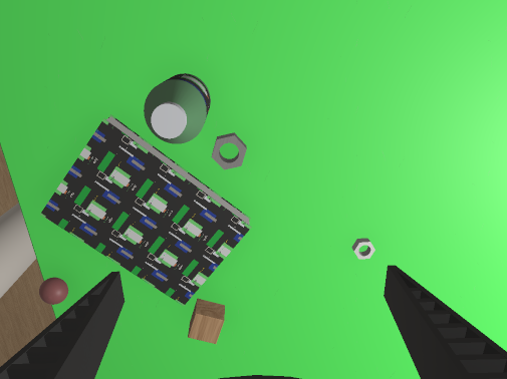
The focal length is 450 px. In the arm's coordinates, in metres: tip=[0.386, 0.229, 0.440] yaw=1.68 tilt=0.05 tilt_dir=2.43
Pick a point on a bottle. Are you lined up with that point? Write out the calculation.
Bottle: at (178, 108)
Going straight down, the gripper lands at: (238, 119)
Error right in the image ~ -0.053 m
Error up in the image ~ 0.035 m
Image right, in the arm's axes = (cos(yaw), sin(yaw)) = (cos(1.68), sin(1.68)) = (-0.109, 0.994)
Image up, in the arm's axes = (-sin(yaw), cos(yaw)) = (-0.994, -0.109)
Move = error right * image right + error up * image up = -0.053 * (-0.109, 0.994) + 0.035 * (-0.994, -0.109) = (-0.029, -0.056) m
Target = tip + move = (0.386, 0.229) + (-0.029, -0.056) = (0.357, 0.173) m
Distance to move = sqrt((-0.029)**2 + (-0.056)**2) = 0.063 m
Lined up (within 0.02 m)? 0.063 >= 0.02, so no
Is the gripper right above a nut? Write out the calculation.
Nut: at (226, 162)
Going straight down, the gripper lands at: (238, 119)
Error right in the image ~ -0.017 m
Error up in the image ~ -0.048 m
Image right, in the arm's axes = (cos(yaw), sin(yaw)) = (cos(1.68), sin(1.68)) = (-0.109, 0.994)
Image up, in the arm's axes = (-sin(yaw), cos(yaw)) = (-0.994, -0.109)
Move = error right * image right + error up * image up = -0.017 * (-0.109, 0.994) + (-0.048) * (-0.994, -0.109) = (0.050, -0.012) m
Target = tip + move = (0.386, 0.229) + (0.050, -0.012) = (0.436, 0.217) m
Distance to move = sqrt(0.050**2 + (-0.012)**2) = 0.051 m
Lined up (within 0.02 m)? 0.051 >= 0.02, so no
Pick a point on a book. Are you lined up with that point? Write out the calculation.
Book: at (145, 212)
Going straight down, the gripper lands at: (238, 119)
Error right in the image ~ -0.120 m
Error up in the image ~ -0.106 m
Image right, in the arm's axes = (cos(yaw), sin(yaw)) = (cos(1.68), sin(1.68)) = (-0.109, 0.994)
Image up, in the arm's axes = (-sin(yaw), cos(yaw)) = (-0.994, -0.109)
Move = error right * image right + error up * image up = -0.120 * (-0.109, 0.994) + (-0.106) * (-0.994, -0.109) = (0.118, -0.108) m
Target = tip + move = (0.386, 0.229) + (0.118, -0.108) = (0.504, 0.121) m
Distance to move = sqrt(0.118**2 + (-0.108)**2) = 0.160 m
Lined up (within 0.02 m)? 0.160 >= 0.02, so no
